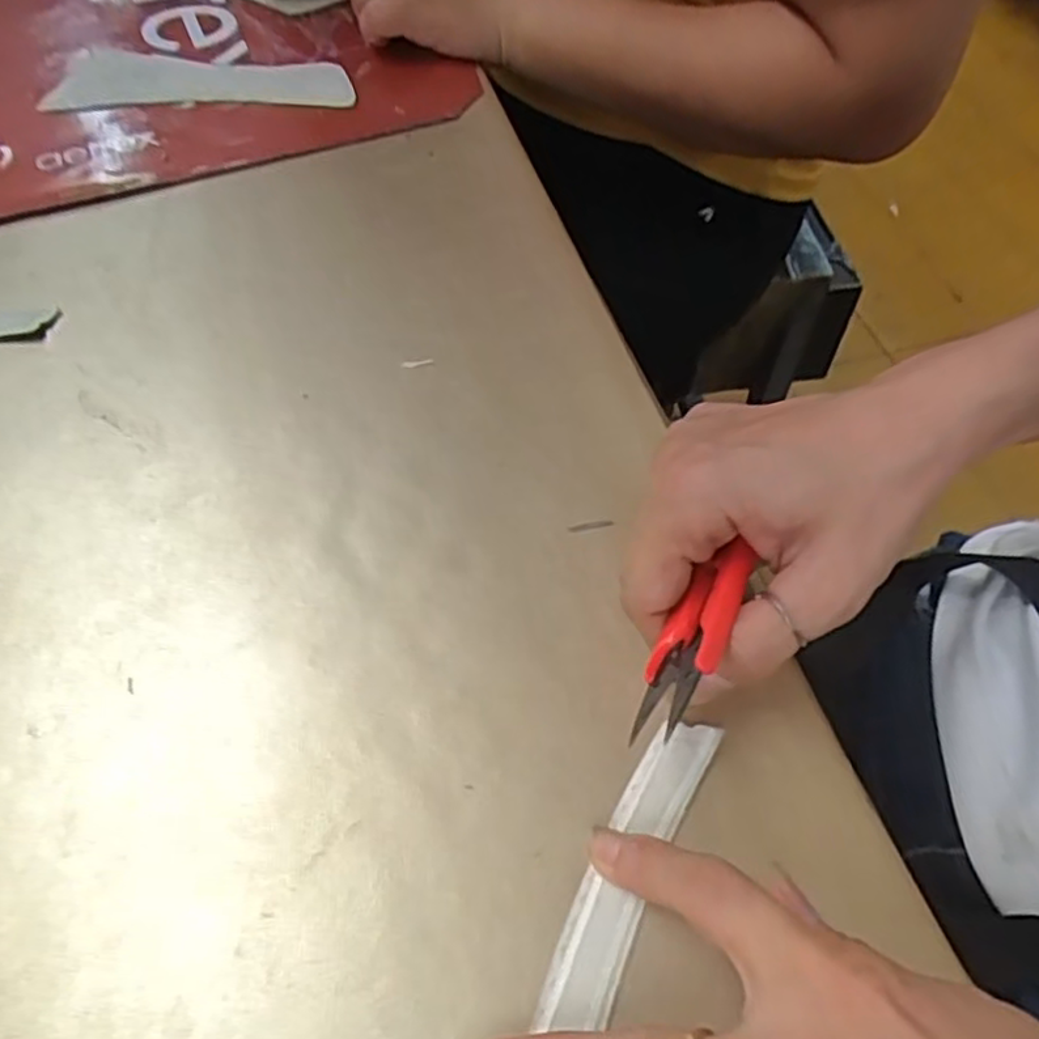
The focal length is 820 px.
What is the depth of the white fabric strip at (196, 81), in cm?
46.9
